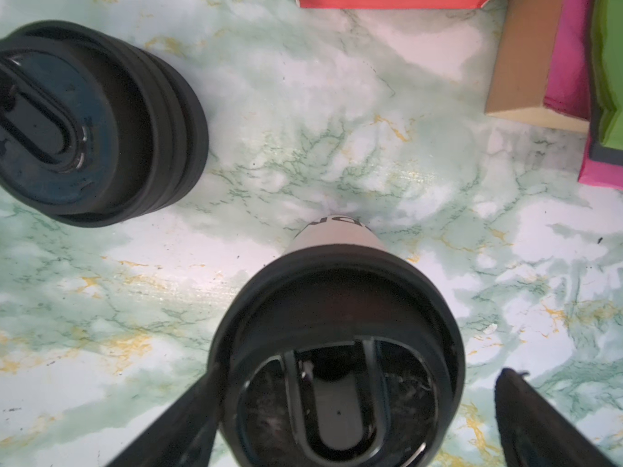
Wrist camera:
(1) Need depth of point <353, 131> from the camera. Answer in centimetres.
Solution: 18.9
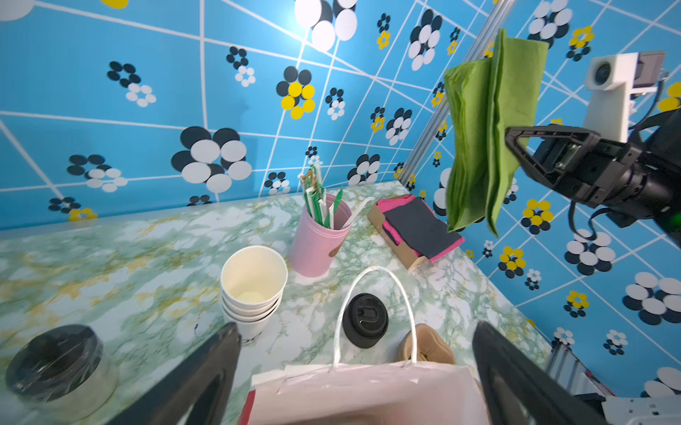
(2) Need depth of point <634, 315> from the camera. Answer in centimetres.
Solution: 59.6
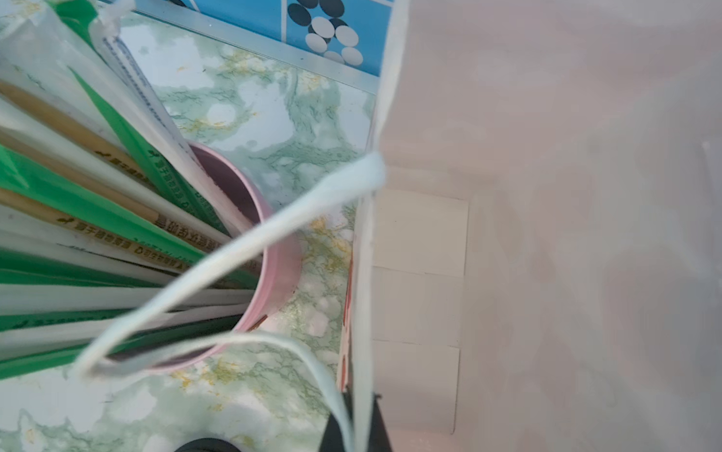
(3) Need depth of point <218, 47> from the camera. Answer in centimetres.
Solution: 33.1
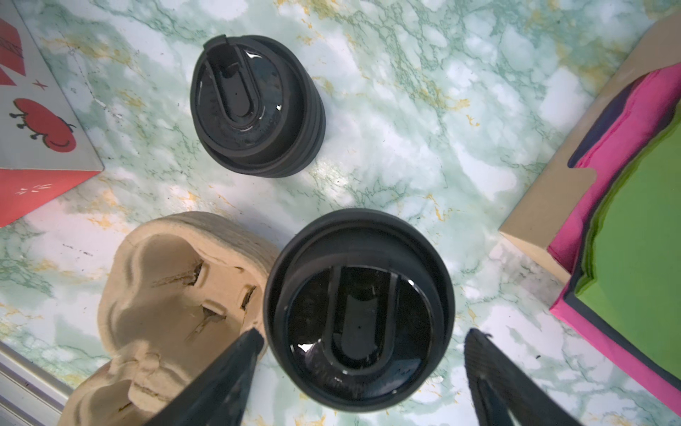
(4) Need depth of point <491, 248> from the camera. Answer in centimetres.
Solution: 21.9
